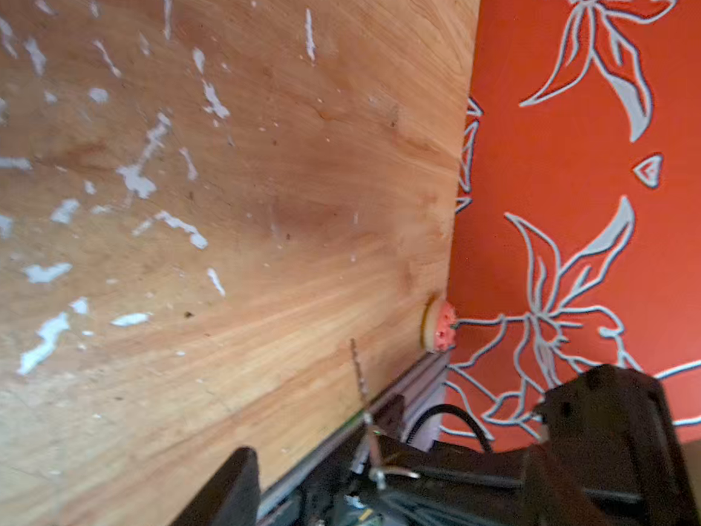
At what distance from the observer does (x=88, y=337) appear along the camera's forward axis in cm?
18.1

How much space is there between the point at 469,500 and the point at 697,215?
585mm

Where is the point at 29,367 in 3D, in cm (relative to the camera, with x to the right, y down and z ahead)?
(-11.8, 3.6, 16.6)

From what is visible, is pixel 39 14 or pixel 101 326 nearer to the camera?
pixel 39 14

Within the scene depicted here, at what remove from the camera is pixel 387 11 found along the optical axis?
340mm

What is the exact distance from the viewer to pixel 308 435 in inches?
13.49

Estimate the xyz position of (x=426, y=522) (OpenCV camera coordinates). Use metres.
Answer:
(0.028, 0.087, 0.151)

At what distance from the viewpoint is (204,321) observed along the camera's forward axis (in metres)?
0.232

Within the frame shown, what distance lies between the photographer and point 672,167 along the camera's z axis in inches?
20.21

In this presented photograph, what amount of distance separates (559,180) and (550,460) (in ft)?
1.962

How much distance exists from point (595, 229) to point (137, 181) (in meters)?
0.598

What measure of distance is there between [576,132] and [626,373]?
53.0cm

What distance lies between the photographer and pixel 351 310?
0.371 meters

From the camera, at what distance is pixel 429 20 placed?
416 mm

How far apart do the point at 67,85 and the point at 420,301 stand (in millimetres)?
433

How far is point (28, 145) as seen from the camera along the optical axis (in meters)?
0.151

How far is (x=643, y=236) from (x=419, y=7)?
0.430m

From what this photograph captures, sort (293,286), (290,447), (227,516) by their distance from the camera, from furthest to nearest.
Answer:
(290,447), (293,286), (227,516)

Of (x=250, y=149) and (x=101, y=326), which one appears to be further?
(x=250, y=149)

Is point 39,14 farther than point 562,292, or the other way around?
point 562,292

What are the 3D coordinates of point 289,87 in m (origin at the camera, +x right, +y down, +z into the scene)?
(-0.037, -0.104, 0.255)

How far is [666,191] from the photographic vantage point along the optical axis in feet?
1.707

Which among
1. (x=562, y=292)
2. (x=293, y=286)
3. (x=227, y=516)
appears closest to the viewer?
(x=227, y=516)
